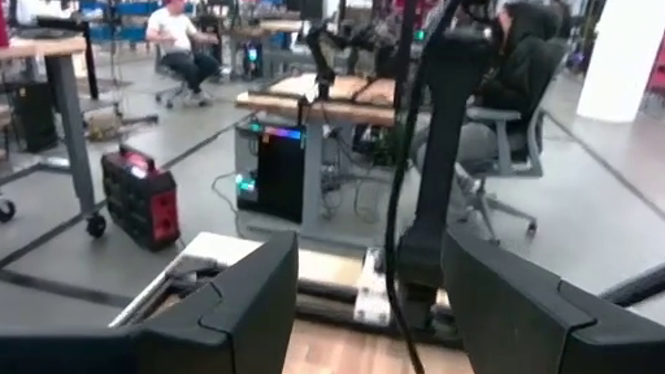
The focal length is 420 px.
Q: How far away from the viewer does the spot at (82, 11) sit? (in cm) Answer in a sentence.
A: The spot at (82, 11) lies at roughly 375.7 cm from the camera.
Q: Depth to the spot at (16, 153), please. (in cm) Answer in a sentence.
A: Measured from the camera, the spot at (16, 153) is 204.4 cm away.
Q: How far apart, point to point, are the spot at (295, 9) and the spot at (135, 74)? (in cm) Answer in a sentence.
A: The direct distance between the spot at (295, 9) and the spot at (135, 74) works out to 222.6 cm.
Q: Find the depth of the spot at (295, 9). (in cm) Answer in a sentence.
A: The estimated depth of the spot at (295, 9) from the camera is 508.9 cm.
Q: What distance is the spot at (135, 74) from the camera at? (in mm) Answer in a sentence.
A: The estimated depth of the spot at (135, 74) from the camera is 5378 mm.
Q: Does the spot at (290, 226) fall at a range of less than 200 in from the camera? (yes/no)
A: yes
